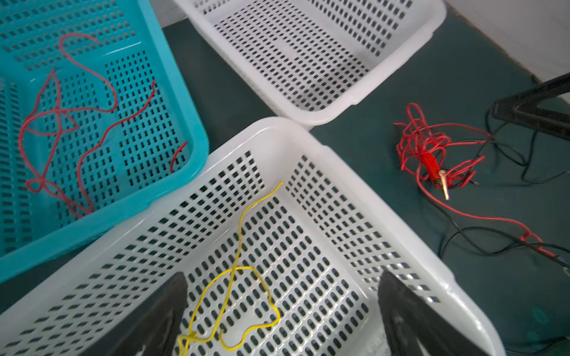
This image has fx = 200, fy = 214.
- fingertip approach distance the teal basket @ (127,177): 18.1 cm
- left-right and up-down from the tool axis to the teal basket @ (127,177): left: 20.7 cm; down: 4.2 cm
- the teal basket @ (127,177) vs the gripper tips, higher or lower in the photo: higher
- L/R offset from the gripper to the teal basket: left: 20.7 cm
